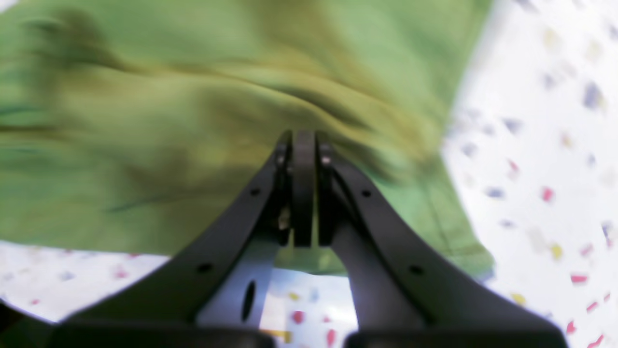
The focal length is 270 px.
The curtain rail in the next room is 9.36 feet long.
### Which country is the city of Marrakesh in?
Morocco

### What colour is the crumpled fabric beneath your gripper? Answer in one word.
Green

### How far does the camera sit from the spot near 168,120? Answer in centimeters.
around 14.2 cm

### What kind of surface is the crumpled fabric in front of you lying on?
It is lying on a white surface scattered with small multicoloured marks.

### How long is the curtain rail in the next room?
9.36 feet

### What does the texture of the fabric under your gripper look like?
It looks soft and rumpled, with uneven folds and wrinkles.

